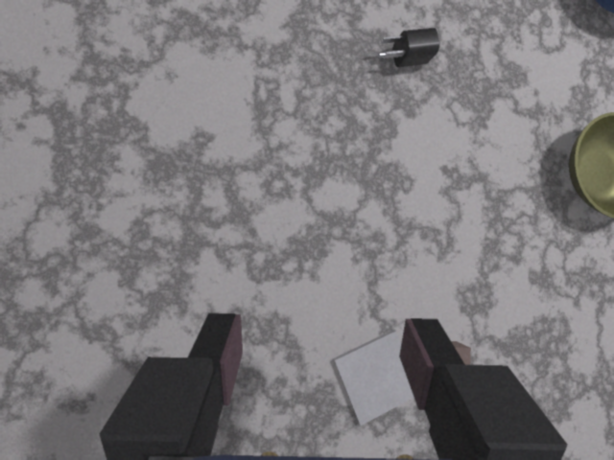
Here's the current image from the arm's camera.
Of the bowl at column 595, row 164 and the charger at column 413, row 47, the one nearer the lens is the charger.
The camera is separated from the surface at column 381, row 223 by 28cm.
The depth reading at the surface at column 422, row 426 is 28cm.
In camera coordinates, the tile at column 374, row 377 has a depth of 27cm.
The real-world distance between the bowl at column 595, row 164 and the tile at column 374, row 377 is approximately 30cm.
